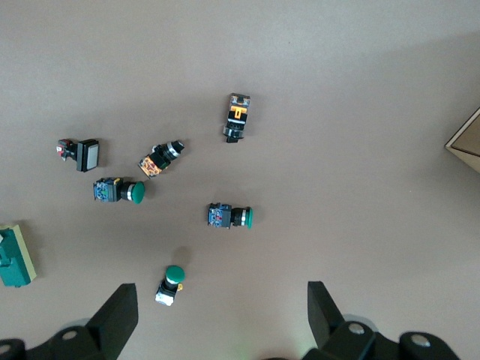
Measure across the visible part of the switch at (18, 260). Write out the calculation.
Physical size ~ 12.5 cm
Opposite edges: (18, 224), (18, 287)
Size in pixels = 287 - 224 = 63 px
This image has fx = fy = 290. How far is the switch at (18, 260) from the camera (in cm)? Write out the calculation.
Depth = focal length * physical size / size in pixels = 290 * 12.5 / 63 = 57.5 cm
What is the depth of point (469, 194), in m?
0.52
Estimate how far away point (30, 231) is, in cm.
55.0
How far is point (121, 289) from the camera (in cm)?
15.8
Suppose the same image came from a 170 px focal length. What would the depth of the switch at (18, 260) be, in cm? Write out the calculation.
Depth = focal length * physical size / size in pixels = 170 * 12.5 / 63 = 33.7 cm
